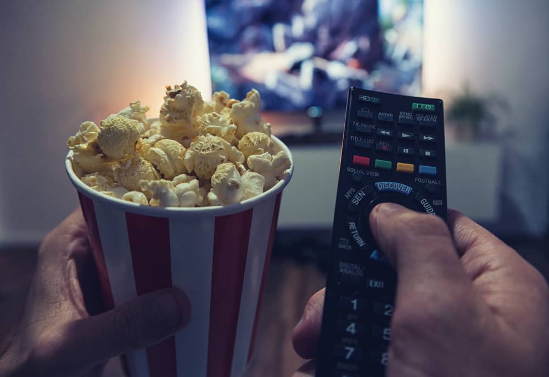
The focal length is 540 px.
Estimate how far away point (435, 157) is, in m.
0.271
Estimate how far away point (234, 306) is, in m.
0.267
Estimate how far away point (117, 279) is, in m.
0.256
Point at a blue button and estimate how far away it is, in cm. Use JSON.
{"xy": [393, 187], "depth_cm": 26.4}
